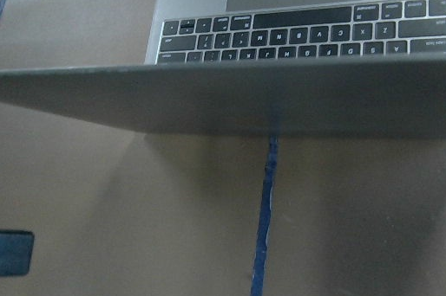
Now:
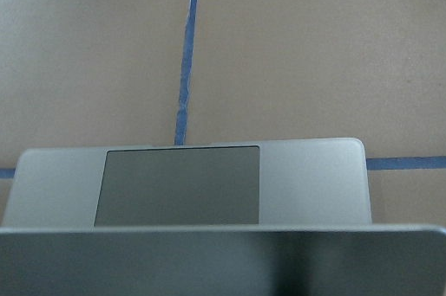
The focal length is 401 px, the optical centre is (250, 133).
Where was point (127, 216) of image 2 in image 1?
out of view
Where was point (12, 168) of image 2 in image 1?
out of view
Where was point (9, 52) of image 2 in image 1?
out of view
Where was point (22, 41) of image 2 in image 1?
out of view
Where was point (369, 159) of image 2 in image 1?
out of view
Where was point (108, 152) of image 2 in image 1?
out of view
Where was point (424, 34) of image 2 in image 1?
out of view
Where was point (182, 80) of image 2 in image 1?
out of view
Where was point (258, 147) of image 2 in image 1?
out of view
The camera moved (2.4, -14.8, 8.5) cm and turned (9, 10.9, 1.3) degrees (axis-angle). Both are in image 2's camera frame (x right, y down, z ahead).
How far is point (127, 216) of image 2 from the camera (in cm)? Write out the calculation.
Match in image 1: out of view, so can't triangulate
Depth by eye ≈ 32.7 cm
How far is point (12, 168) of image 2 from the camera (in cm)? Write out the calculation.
Match in image 1: out of view, so can't triangulate
Depth by eye ≈ 37.4 cm
